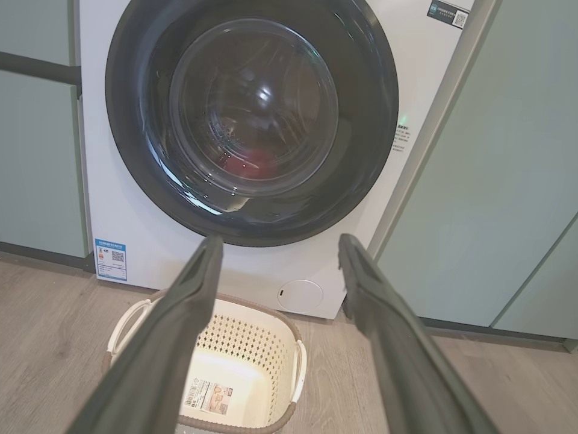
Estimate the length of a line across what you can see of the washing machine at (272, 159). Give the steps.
Real size ≈ 61.8 cm
Edges: (84, 159), (406, 159)
Apparent size = 406 − 84 = 322 px
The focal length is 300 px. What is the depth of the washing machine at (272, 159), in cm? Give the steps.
Depth = focal length × real size ÷ apparent size = 300 × 61.8 ÷ 322 = 57.6 cm
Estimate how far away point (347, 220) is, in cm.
62.8
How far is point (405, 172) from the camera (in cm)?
58.8
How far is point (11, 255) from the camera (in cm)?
73.7
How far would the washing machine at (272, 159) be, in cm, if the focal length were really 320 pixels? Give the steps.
Depth = focal length × real size ÷ apparent size = 320 × 61.8 ÷ 322 = 61.4 cm
